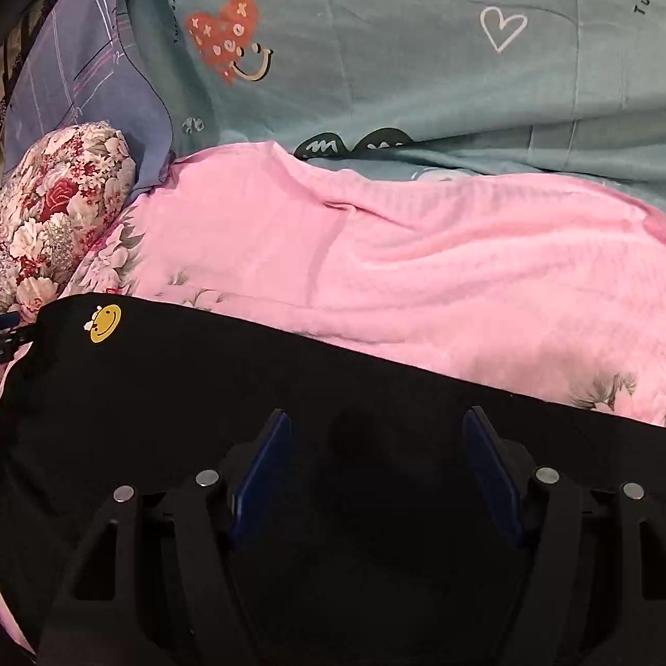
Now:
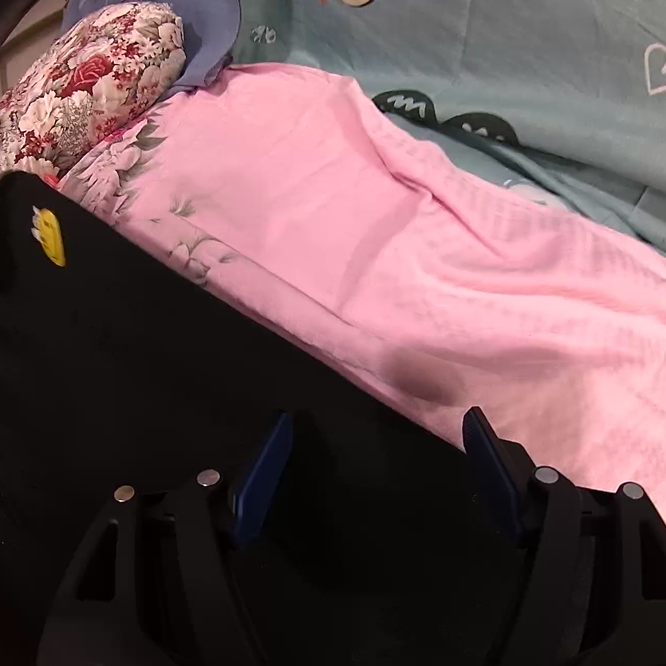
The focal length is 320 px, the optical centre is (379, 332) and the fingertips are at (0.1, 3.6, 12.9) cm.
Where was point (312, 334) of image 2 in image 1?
[291, 324]
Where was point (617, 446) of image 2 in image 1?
[569, 333]
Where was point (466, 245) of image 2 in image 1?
[391, 233]
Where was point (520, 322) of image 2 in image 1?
[448, 269]
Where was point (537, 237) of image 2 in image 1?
[443, 205]
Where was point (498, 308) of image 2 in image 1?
[427, 266]
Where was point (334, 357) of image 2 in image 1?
[310, 334]
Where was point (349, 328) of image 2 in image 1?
[316, 312]
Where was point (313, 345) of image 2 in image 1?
[295, 331]
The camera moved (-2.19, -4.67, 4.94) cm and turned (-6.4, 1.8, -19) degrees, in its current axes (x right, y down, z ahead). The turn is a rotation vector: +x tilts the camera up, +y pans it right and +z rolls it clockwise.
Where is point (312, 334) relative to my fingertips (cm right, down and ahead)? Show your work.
Same point in image 1: (291, 324)
Lens distortion: small
With the camera's turn undone = (291, 324) rotated by (6.4, -1.8, 19) degrees = (292, 258)
Disparity in y = 258 - 334 = -76 px
Pixels from centre = 258 - 332 = -74 px
Depth = (focal length × move down - pixels from centre × move ahead) / disparity = (320 × (-4.67) - (-74) × 4.94) / (-76) = (-1494.4 - (-365.56)) / (-76) = -1128.84 / (-76) = 14.9 cm
Right of the camera = (x - centre x) × depth / focal length = (312 - 379) × 14.9 / 320 = -3.1 cm
Down from the camera = (y - centre y) × depth / focal length = (334 - 332) × 14.9 / 320 = 0.1 cm
From the fingertips = (right, down, depth) - fingertips = (-3.1, 0.1, 14.9) - (0.1, 3.6, 12.9) = (-3.2, -3.5, 2.0) cm
Between the fingers? no
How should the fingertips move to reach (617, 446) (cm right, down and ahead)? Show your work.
Same point in image 1: (569, 333)
Lens distortion: too large to triangulate
Depth by eye ≈ 13.9 cm
Right of the camera ≈ 13.8 cm
Down from the camera ≈ 6.7 cm
From the fingertips = (right, down, depth) - fingertips = (13.8, 6.7, 13.9) - (0.1, 3.6, 12.9) = (13.7, 3.1, 1.0) cm
Between the fingers? no
